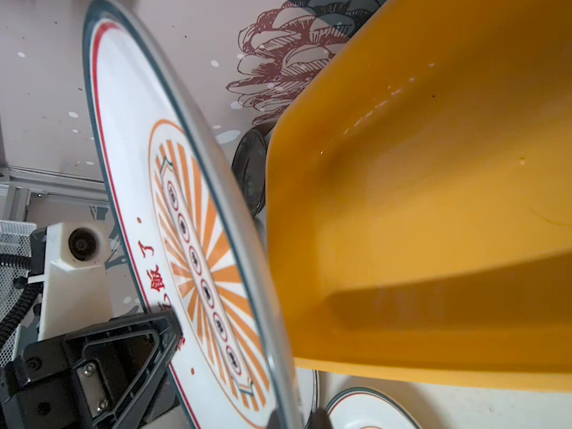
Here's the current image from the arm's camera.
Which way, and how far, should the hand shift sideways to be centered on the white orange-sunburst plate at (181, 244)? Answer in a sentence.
With respect to the gripper tips, the lateral displacement of the white orange-sunburst plate at (181, 244) is 1.9 inches left.
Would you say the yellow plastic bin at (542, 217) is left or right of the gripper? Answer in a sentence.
To bring the tool in line with the yellow plastic bin at (542, 217), nudge it right.
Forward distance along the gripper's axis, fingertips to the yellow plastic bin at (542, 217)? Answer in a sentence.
The approach depth from the fingertips to the yellow plastic bin at (542, 217) is about 5.5 inches.
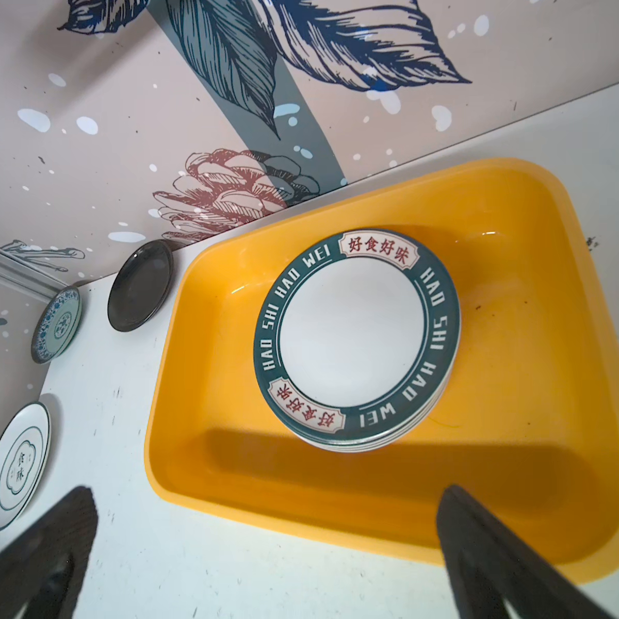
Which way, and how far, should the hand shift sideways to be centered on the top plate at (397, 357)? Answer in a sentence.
With respect to the gripper tips, the lateral displacement of the top plate at (397, 357) is 4.2 inches right.
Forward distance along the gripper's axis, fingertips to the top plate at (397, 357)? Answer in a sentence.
The approach depth from the fingertips to the top plate at (397, 357) is about 6.5 inches.
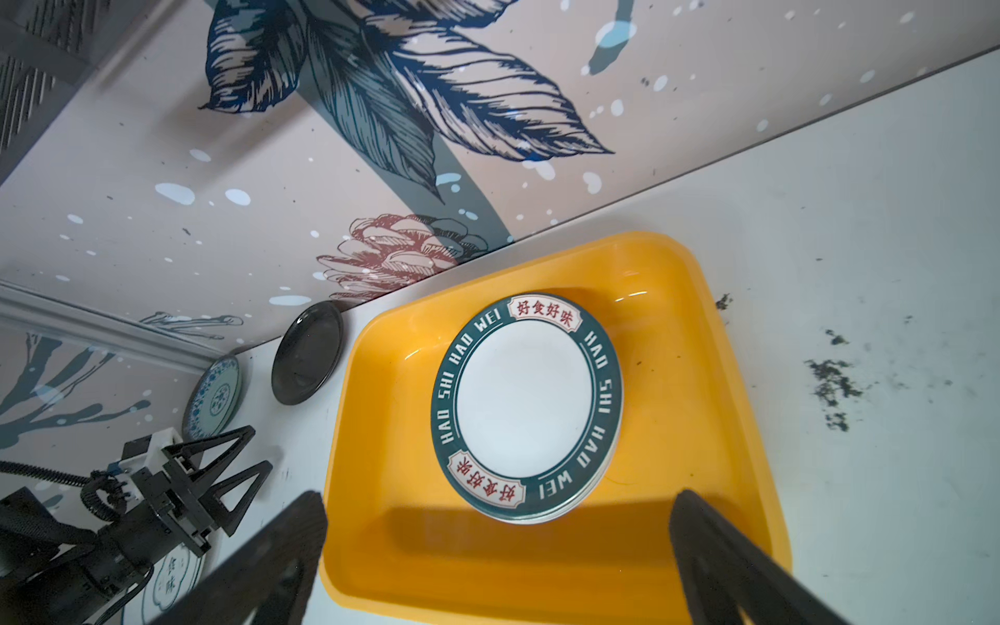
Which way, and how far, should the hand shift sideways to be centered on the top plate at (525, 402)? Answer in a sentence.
With respect to the gripper tips, the lateral displacement of the top plate at (525, 402) is 1.1 inches right.
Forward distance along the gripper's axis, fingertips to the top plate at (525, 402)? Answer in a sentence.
The approach depth from the fingertips to the top plate at (525, 402) is about 7.3 inches.
